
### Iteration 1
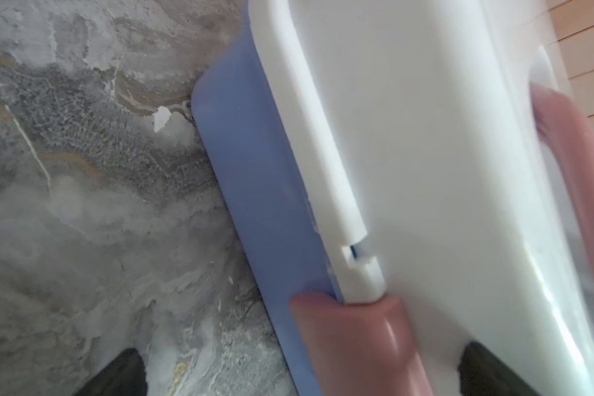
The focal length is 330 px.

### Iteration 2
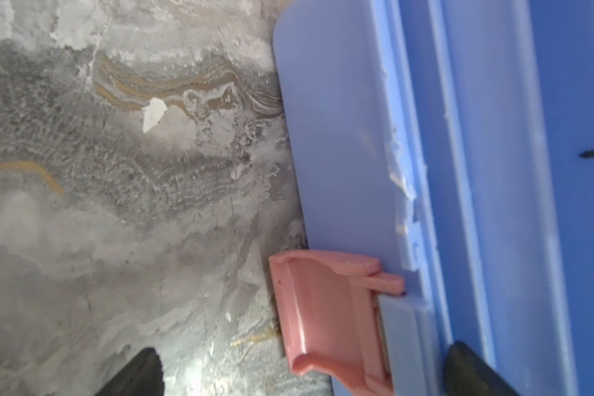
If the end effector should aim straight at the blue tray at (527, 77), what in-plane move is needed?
Correction is 5.5cm to the right and 7.2cm up.
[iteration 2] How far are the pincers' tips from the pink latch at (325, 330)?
Looks like 4.1cm.
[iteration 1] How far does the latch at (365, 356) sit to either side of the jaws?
Roughly 2.1cm to the right.
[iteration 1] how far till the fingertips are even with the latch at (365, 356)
It's 0.9cm.
